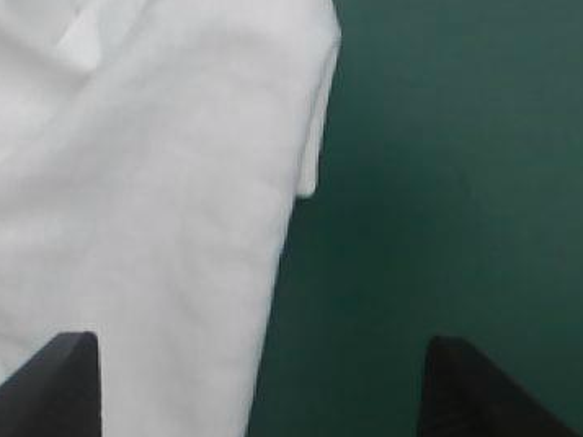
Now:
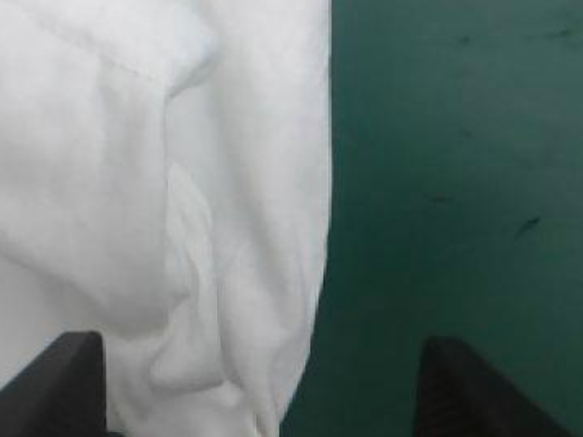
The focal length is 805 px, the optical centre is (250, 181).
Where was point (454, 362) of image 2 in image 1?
on the gripper
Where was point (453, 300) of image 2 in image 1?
out of view
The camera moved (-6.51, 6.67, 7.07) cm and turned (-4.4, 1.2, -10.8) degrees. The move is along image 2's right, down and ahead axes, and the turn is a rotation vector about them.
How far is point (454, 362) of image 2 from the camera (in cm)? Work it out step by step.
Same point in image 1: it moves with the camera, so can't triangulate
Estimated depth ≈ 10.7 cm
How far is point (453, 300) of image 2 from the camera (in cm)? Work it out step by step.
Same point in image 1: out of view, so can't triangulate
Estimated depth ≈ 17.6 cm
